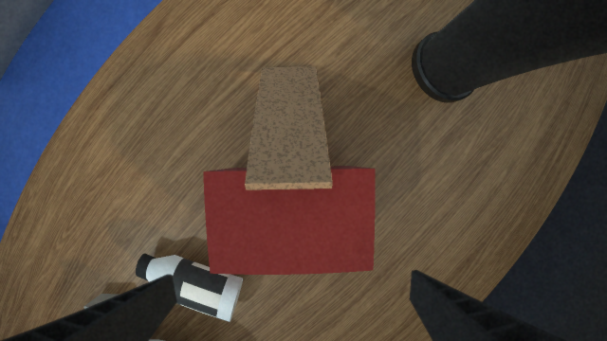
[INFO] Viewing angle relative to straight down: 3°
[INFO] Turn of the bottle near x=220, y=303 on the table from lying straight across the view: 17°
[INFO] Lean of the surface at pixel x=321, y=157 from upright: 45°
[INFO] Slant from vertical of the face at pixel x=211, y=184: 90°
